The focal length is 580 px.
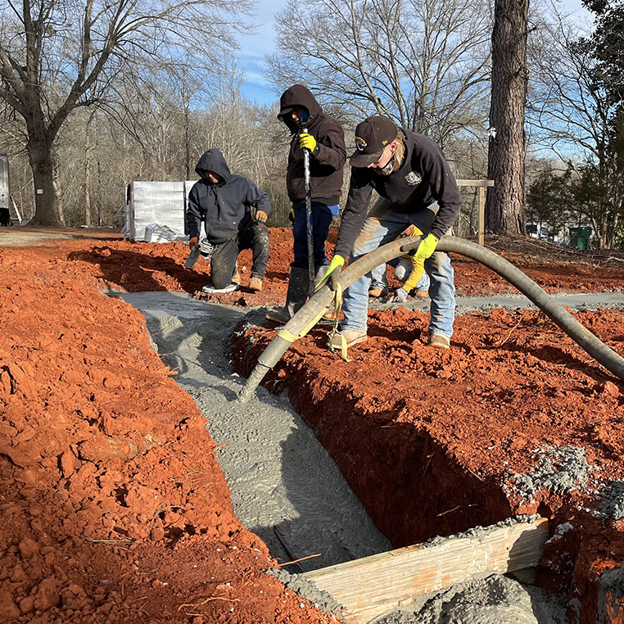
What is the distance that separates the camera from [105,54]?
19.9 meters

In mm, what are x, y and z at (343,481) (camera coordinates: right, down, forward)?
(187, 1010, 3442)

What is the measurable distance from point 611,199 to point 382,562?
12.9 m

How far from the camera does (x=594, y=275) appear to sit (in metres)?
9.34

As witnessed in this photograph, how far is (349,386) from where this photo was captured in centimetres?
384

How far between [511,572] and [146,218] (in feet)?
40.7

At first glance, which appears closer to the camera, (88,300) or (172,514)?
(172,514)

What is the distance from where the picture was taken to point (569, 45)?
15219mm

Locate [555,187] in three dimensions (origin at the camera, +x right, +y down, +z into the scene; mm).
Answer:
(6868, -3498, 16403)

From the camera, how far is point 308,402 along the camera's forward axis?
13.2 ft

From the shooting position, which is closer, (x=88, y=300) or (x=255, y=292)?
(x=88, y=300)

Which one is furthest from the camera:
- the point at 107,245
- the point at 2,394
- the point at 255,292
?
the point at 107,245

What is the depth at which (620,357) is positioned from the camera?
12.5ft

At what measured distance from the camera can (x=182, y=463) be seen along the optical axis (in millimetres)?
2979

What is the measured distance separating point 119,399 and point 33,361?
0.56m

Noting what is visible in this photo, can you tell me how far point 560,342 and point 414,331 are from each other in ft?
3.84

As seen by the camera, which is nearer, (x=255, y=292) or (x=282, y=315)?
(x=282, y=315)

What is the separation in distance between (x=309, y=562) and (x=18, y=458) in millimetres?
1463

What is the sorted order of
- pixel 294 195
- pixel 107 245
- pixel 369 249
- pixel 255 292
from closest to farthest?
pixel 369 249 < pixel 294 195 < pixel 255 292 < pixel 107 245

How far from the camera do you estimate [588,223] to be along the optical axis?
19755mm

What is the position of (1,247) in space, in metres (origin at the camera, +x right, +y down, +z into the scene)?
(-6.31, -1.30, 11.69)

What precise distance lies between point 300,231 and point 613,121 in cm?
1190

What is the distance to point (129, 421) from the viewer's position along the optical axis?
10.1 feet
